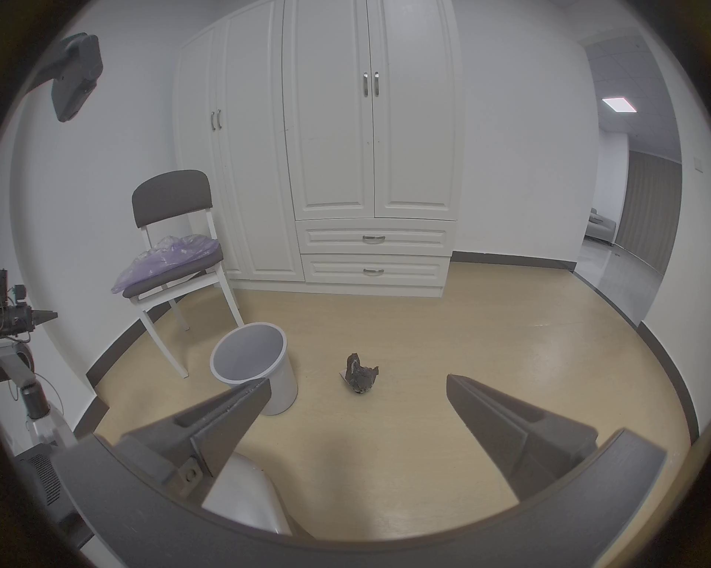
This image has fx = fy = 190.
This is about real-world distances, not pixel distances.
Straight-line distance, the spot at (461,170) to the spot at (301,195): 74.6 centimeters.
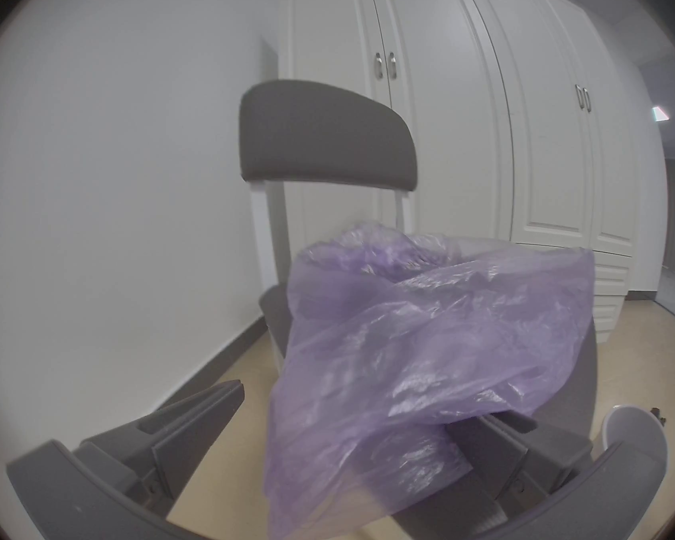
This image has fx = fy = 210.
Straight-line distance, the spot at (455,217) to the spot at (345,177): 44.4 centimeters.
